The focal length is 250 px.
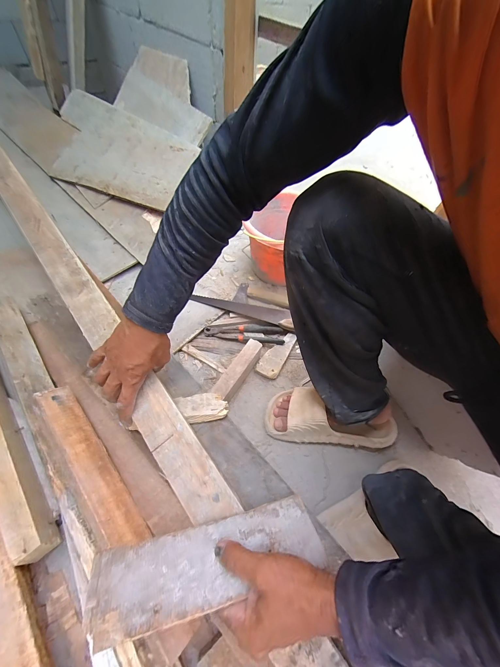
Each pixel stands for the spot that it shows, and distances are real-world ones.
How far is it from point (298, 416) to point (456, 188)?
468mm

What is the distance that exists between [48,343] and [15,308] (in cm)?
13.7

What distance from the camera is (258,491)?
1.283 feet

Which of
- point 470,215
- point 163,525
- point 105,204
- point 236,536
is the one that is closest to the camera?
point 470,215

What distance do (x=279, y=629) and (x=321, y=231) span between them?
0.389 m

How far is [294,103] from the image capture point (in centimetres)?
22.2

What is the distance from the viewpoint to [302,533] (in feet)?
1.047

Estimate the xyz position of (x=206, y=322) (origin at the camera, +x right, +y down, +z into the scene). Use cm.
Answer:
(-12.6, -3.1, 72.7)

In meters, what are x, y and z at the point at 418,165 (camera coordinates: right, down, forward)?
(0.840, -0.840, 1.272)

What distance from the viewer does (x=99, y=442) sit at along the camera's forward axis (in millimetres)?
472

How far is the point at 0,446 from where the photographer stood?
1.489 feet

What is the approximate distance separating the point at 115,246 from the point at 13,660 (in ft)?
3.069

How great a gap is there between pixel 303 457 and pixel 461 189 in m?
0.537

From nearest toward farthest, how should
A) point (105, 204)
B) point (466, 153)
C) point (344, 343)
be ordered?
1. point (466, 153)
2. point (344, 343)
3. point (105, 204)

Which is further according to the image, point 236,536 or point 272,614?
point 236,536

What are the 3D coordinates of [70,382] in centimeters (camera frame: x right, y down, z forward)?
(-39.1, 10.7, 55.5)

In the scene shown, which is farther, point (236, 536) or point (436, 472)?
point (436, 472)

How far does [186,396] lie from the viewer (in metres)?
0.478

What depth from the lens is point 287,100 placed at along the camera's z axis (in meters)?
0.225

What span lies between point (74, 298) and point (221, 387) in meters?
0.345

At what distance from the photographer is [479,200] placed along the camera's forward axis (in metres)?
0.192

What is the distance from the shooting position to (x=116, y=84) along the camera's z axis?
176.5 centimetres

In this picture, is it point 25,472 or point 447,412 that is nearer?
point 25,472
